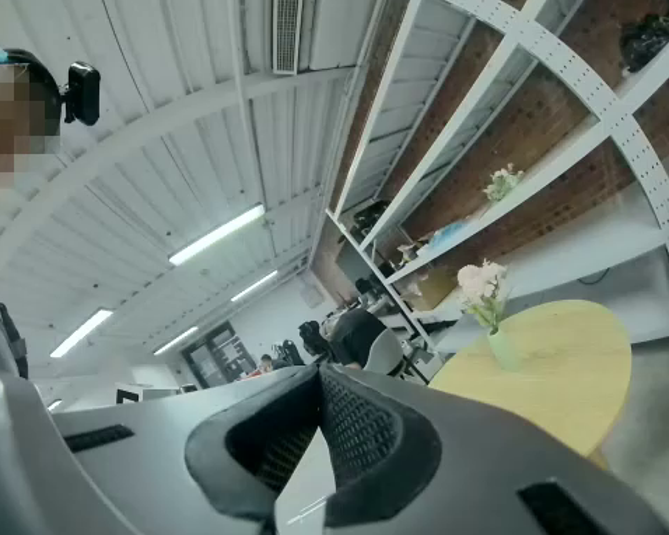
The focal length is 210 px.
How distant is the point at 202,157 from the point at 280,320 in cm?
431.7

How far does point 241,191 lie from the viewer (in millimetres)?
2339

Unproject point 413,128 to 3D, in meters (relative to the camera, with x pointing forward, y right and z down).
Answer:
(1.458, 0.639, -1.102)

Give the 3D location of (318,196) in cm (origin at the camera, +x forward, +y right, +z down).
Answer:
(354.9, -27.3, -122.8)

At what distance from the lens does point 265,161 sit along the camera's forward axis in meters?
2.216

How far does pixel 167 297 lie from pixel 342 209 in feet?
11.069

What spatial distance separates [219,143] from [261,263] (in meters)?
3.337

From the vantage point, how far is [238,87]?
3.548ft

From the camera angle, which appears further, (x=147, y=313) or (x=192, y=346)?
(x=192, y=346)

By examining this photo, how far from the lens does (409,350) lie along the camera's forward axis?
2241mm

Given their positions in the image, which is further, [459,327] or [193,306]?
[193,306]

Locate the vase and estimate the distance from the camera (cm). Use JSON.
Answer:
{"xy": [501, 350], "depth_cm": 43.0}

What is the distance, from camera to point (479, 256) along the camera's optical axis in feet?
5.558

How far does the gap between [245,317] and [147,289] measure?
289.4 centimetres

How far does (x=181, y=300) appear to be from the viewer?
3.512 metres

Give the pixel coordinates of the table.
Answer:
[567, 366]

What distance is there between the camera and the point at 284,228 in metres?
4.012

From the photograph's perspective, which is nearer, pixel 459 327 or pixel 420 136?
pixel 420 136

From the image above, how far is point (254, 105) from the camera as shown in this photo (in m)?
1.511
